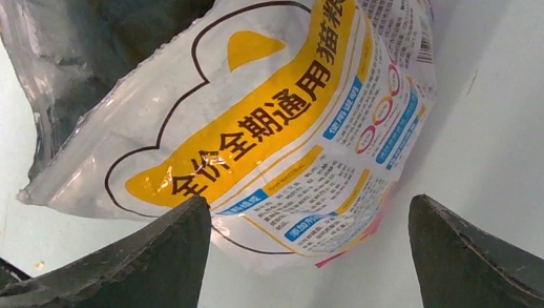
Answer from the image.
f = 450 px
- If you measured straight from the opened foil food bag at (216, 76) to the spot at (223, 263) with a ruler, what would you get, in centimetres? Just the number.
= 32.9
- Depth ordering question: the spot at (96, 148) in front of the spot at (215, 271) relative to the camera? Yes or no?
= Yes
- Quick one: depth of the opened foil food bag at (216, 76), in centimetres? Just the number.
= 18.4
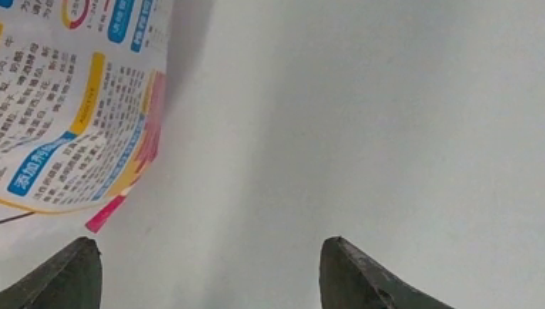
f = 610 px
- If you measured straight from the spot at (12, 54) to the spot at (392, 304) with a ruler, what would you get, in centimetres? Just the number.
= 14.9
- Depth ordering question: the spot at (278, 298) in front of the spot at (106, 173) relative to the camera? Yes or no?
= No
- Quick one: depth of the spot at (78, 47), in centimetres? Just the number.
= 22.1
